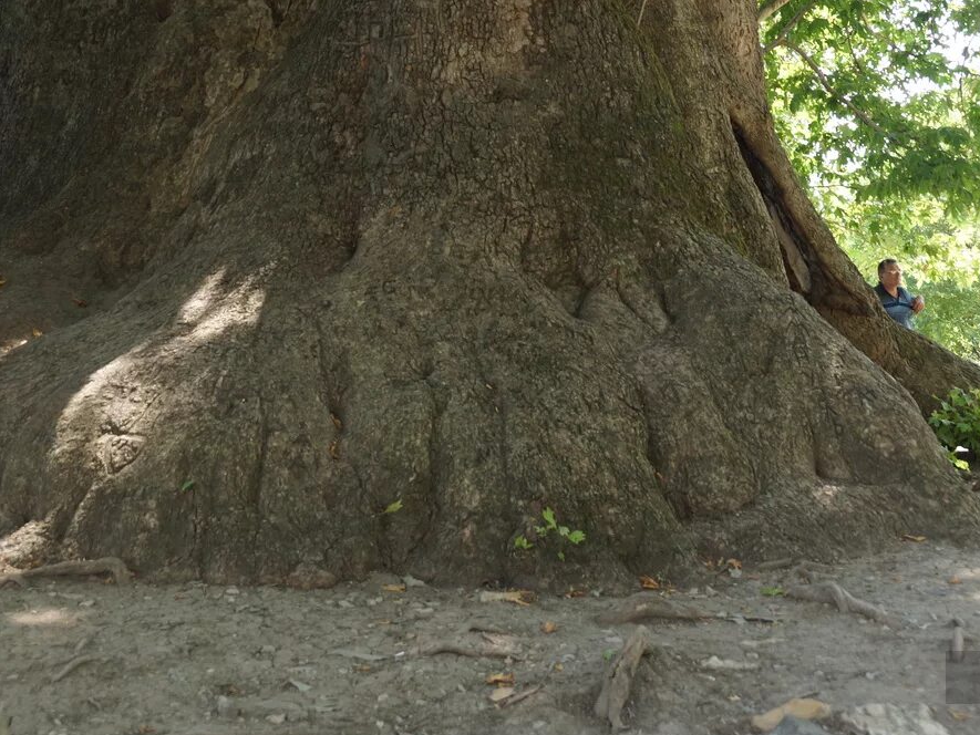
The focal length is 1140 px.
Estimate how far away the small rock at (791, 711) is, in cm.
295.1
